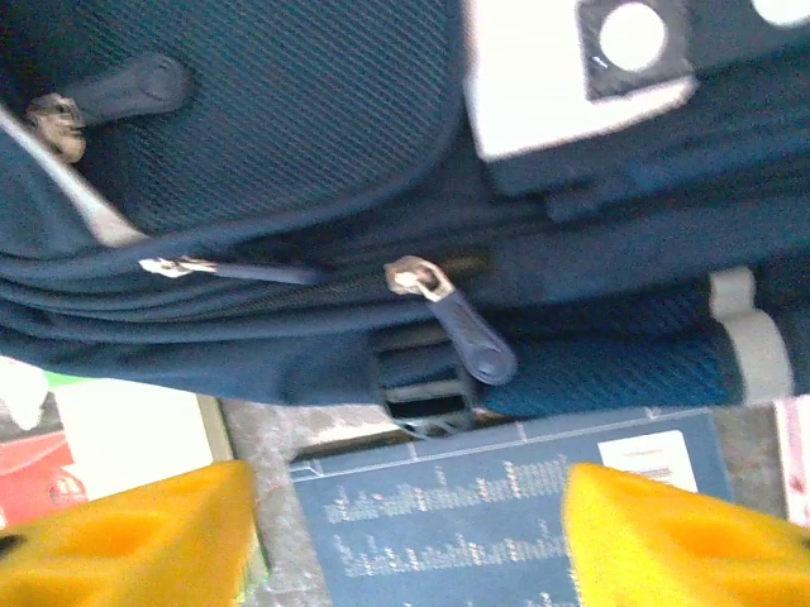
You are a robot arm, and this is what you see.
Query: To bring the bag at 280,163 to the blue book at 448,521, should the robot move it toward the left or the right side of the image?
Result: Right.
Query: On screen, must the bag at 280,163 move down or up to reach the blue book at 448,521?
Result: Down.
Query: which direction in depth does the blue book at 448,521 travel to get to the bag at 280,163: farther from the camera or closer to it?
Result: Closer.
